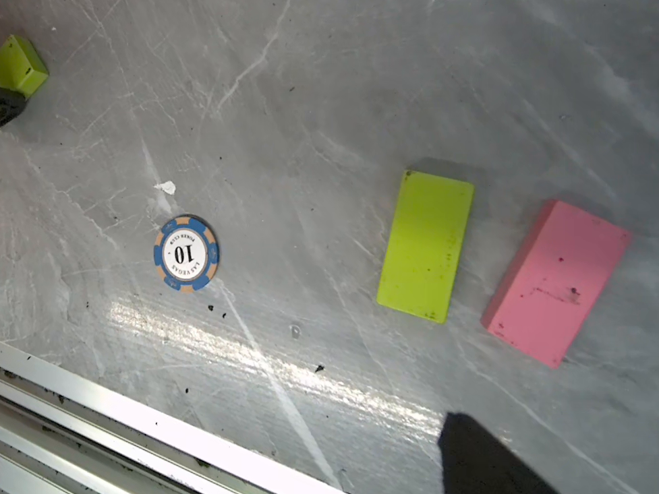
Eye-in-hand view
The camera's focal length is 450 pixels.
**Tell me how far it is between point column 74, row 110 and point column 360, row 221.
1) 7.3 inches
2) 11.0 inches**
1

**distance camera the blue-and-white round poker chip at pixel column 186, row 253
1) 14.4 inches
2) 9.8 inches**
2

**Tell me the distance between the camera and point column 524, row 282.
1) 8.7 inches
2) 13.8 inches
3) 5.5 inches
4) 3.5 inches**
1

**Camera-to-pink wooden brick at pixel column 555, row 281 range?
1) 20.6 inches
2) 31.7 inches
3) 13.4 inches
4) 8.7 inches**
4

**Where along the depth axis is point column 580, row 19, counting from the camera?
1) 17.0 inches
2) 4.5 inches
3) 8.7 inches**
3

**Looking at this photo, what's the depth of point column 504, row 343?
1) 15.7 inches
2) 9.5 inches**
2

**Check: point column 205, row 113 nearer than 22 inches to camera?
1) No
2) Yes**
2

